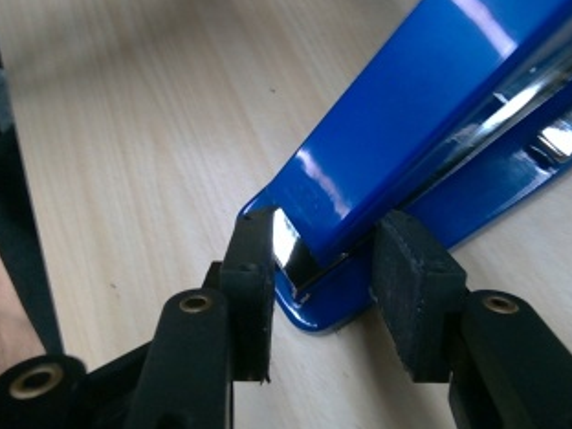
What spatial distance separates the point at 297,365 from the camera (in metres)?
0.13

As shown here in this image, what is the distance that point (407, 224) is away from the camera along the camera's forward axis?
8.4cm

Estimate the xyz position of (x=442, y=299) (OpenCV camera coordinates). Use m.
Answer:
(0.027, 0.015, 0.068)

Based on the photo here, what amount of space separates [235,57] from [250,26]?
0.048 ft

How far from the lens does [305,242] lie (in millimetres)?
87

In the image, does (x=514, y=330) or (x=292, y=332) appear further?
(x=292, y=332)

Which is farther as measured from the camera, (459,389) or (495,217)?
(495,217)

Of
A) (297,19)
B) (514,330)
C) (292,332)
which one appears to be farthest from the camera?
(297,19)

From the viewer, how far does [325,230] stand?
0.08m

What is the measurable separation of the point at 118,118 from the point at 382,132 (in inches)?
5.36

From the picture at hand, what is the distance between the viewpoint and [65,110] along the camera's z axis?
18.6cm

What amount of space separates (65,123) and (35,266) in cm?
6.7

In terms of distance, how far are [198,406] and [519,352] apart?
0.145ft

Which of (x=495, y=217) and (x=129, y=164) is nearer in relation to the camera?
(x=495, y=217)

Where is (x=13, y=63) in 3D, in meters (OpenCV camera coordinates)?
(-0.141, -0.078, 0.206)

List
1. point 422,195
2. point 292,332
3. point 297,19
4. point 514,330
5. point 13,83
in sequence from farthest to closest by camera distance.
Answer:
1. point 13,83
2. point 297,19
3. point 292,332
4. point 422,195
5. point 514,330

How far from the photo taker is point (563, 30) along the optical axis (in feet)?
0.25

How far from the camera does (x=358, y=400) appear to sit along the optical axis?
4.64 inches

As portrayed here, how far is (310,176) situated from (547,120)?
0.254 ft

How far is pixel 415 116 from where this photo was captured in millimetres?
75

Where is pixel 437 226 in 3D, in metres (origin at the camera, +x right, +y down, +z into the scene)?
(0.038, 0.003, 0.100)

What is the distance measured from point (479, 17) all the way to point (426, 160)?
1.27 inches

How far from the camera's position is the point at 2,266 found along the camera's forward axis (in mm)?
196
